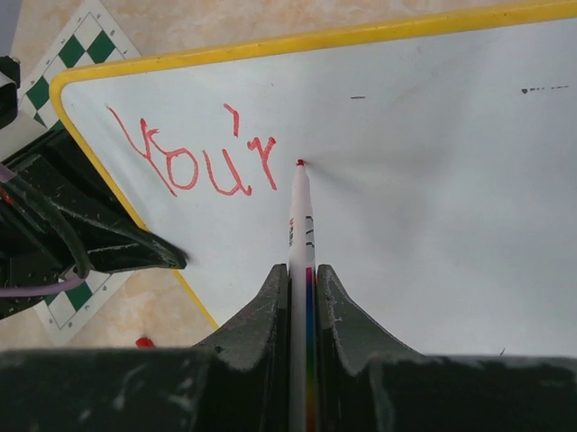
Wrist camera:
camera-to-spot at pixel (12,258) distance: 34.1 cm
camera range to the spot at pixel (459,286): 21.3 cm
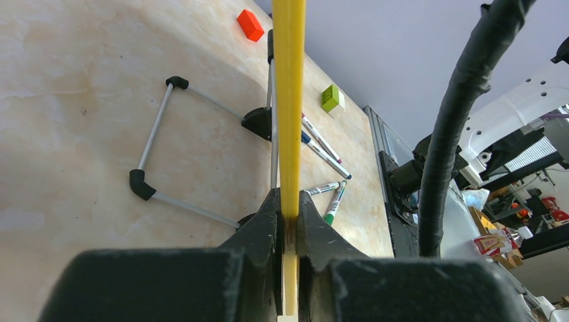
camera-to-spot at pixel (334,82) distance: 82.8 cm
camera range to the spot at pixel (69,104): 22.1 cm
